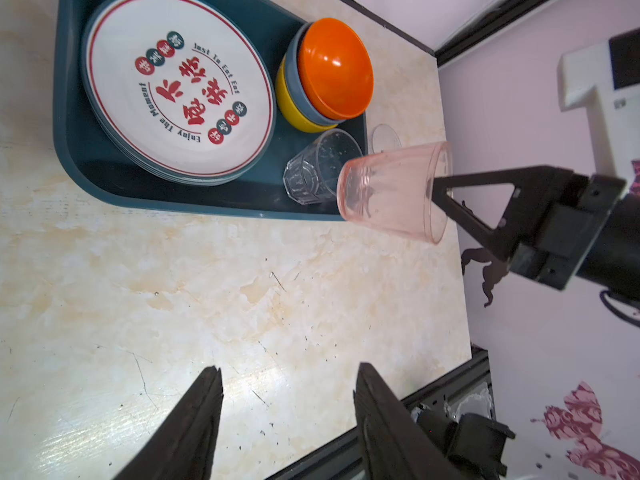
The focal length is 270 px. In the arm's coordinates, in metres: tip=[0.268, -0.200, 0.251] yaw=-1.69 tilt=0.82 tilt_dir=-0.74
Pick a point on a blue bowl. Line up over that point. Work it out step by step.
Blue bowl: pixel (301, 101)
Where the gripper would land: (166, 312)
Offset right in the image: about 0.125 m
Offset up in the image: about 0.234 m
Image right, in the arm's axes = (cos(yaw), sin(yaw)) = (cos(-1.69), sin(-1.69)) = (-0.119, -0.993)
Image up, in the arm's axes = (-sin(yaw), cos(yaw)) = (0.993, -0.119)
Move = offset right * image right + offset up * image up = 0.125 * (-0.119, -0.993) + 0.234 * (0.993, -0.119) = (0.217, -0.152) m
Goal = tip + move = (0.268, -0.200) + (0.217, -0.152) = (0.485, -0.352) m
Distance to move = sqrt(0.217^2 + (-0.152)^2) = 0.265 m
Lined up before the move (within 0.02 m)? 0.265 >= 0.02, so no
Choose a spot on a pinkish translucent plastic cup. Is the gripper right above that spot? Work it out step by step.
Pinkish translucent plastic cup: pixel (384, 182)
Where the gripper would land: (166, 312)
Offset right in the image: about 0.112 m
Offset up in the image: about 0.099 m
Image right, in the arm's axes = (cos(yaw), sin(yaw)) = (cos(-1.69), sin(-1.69)) = (-0.119, -0.993)
Image up, in the arm's axes = (-sin(yaw), cos(yaw)) = (0.993, -0.119)
Move = offset right * image right + offset up * image up = 0.112 * (-0.119, -0.993) + 0.099 * (0.993, -0.119) = (0.085, -0.123) m
Goal = tip + move = (0.268, -0.200) + (0.085, -0.123) = (0.353, -0.323) m
Distance to move = sqrt(0.085^2 + (-0.123)^2) = 0.150 m
Lined up (within 0.02 m)? 0.150 >= 0.02, so no
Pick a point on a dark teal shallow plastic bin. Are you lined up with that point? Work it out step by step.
Dark teal shallow plastic bin: pixel (96, 164)
Where the gripper would land: (166, 312)
Offset right in the image: about -0.076 m
Offset up in the image: about 0.140 m
Image right, in the arm's axes = (cos(yaw), sin(yaw)) = (cos(-1.69), sin(-1.69)) = (-0.119, -0.993)
Image up, in the arm's axes = (-sin(yaw), cos(yaw)) = (0.993, -0.119)
Move = offset right * image right + offset up * image up = -0.076 * (-0.119, -0.993) + 0.140 * (0.993, -0.119) = (0.148, 0.059) m
Goal = tip + move = (0.268, -0.200) + (0.148, 0.059) = (0.416, -0.141) m
Distance to move = sqrt(0.148^2 + 0.059^2) = 0.159 m
Lined up (within 0.02 m)? 0.159 >= 0.02, so no
